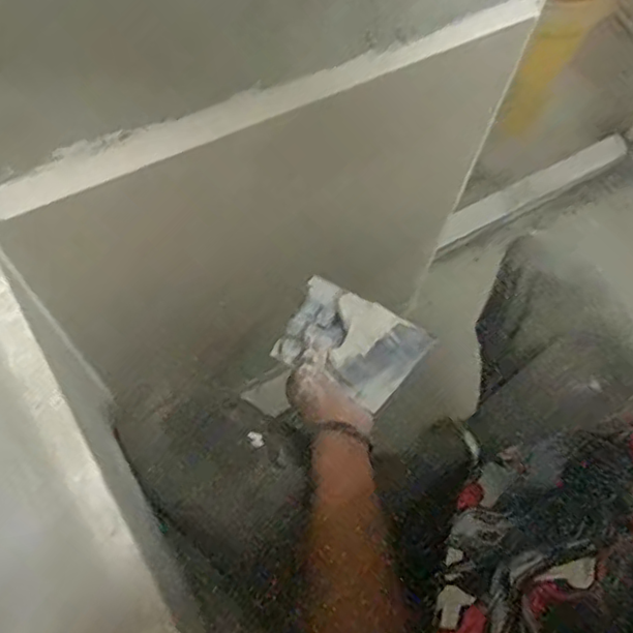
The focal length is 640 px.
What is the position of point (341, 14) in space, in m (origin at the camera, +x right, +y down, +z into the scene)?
(0.020, -0.232, 0.496)

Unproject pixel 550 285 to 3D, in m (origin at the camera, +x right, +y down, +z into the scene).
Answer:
(0.261, -0.034, 0.716)

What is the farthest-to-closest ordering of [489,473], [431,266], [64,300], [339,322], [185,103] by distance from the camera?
[431,266] > [64,300] > [339,322] > [489,473] > [185,103]

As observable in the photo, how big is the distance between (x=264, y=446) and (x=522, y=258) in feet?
1.296

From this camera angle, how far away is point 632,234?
49.26 inches

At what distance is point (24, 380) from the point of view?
0.410 metres

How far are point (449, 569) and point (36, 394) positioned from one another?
0.312 m

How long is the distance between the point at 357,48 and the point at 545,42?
2.964ft

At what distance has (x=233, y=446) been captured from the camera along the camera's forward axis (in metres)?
0.576

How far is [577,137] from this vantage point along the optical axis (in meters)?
1.356

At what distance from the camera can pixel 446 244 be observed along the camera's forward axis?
3.815 ft

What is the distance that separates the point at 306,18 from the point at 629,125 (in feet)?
3.608

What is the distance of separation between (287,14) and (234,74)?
6.0 cm

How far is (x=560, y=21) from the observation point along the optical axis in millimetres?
1246

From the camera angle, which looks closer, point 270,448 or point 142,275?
point 270,448

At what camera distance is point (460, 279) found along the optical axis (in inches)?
45.64

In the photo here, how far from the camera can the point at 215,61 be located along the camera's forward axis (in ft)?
1.579

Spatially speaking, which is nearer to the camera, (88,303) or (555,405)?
(555,405)

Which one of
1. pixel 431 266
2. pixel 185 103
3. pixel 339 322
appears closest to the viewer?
pixel 185 103

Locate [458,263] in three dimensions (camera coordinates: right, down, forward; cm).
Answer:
(26.1, -9.8, 117.9)

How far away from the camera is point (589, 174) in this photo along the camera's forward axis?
1.264 m

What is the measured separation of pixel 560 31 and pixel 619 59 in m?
0.133

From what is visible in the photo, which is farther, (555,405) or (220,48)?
(555,405)
